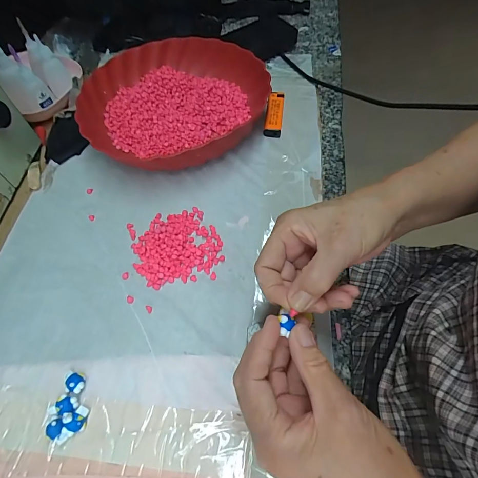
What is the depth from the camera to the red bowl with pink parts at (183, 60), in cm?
41.7
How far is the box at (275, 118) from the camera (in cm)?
42.2
